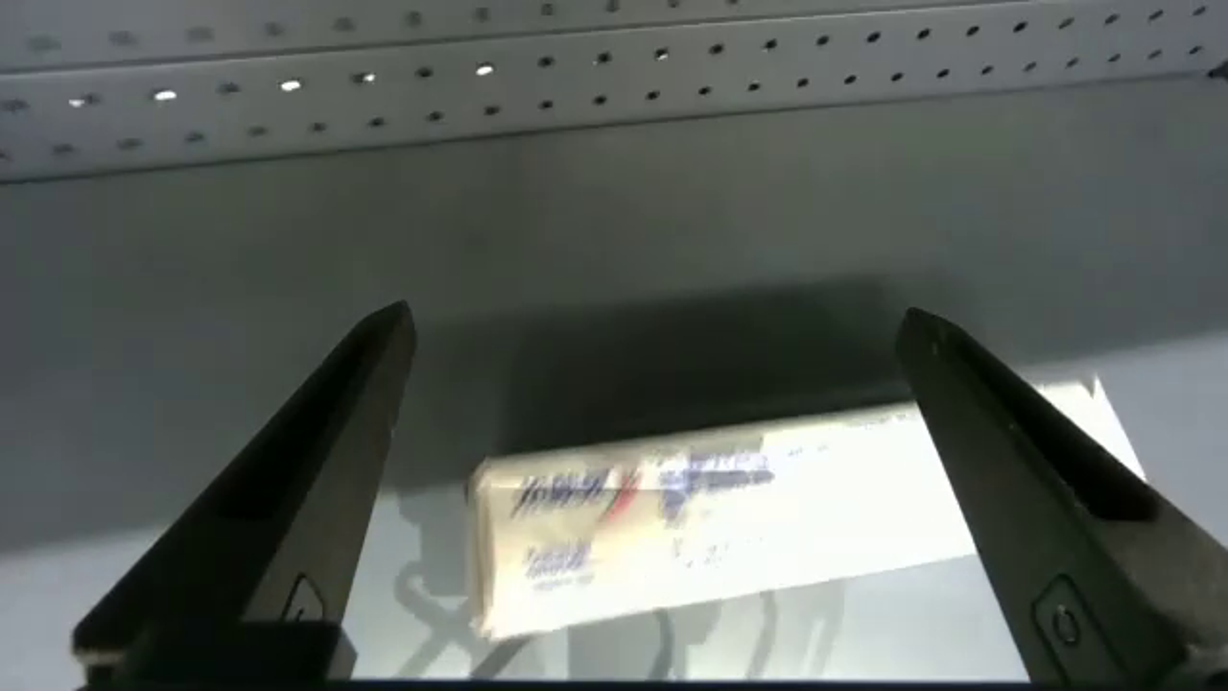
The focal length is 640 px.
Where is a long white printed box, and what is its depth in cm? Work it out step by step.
Pixel: (628, 526)
Edges: (699, 432), (727, 596)
Span in pixels = sqrt((727 - 699)^2 + (596 - 432)^2) = 166 px
True span ≈ 4.6 cm
Depth = focal length * true span / span in pixels = 640 * 4.6 / 166 = 17.7 cm
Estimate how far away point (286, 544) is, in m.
0.076
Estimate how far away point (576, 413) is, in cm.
24.4
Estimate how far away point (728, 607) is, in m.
0.216
